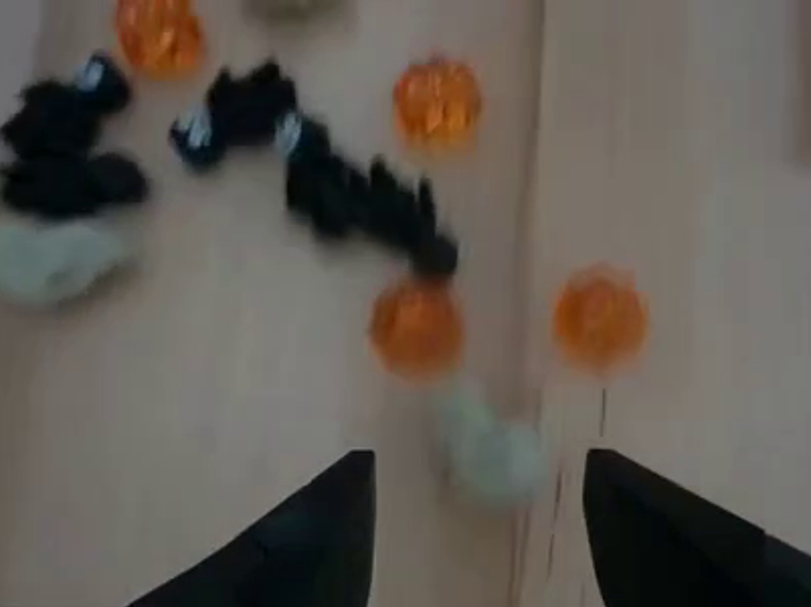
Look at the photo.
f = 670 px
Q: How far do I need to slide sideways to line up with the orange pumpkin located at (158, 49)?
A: Roughly 0.076m to the left.
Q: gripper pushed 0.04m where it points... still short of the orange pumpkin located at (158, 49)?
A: Yep.
